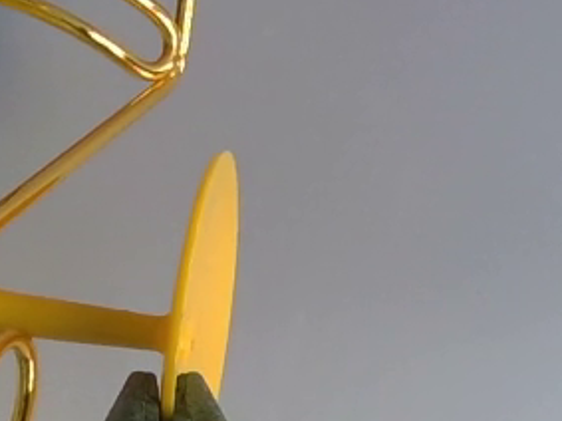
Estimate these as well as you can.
(1) Point column 265, row 118 and point column 479, row 380: which one is nearer to the camera?
Solution: point column 479, row 380
(2) Estimate the distance between the camera and point column 157, row 400. Roughly is fine.
Solution: 12 cm
(3) distance from camera to point column 416, row 271? Roughly is fine.
Solution: 46 cm
(4) Depth reading at point column 155, row 298? Roughly is fine.
Solution: 47 cm
(5) What's the camera depth reading for point column 410, row 209? Roughly is fine.
Solution: 48 cm
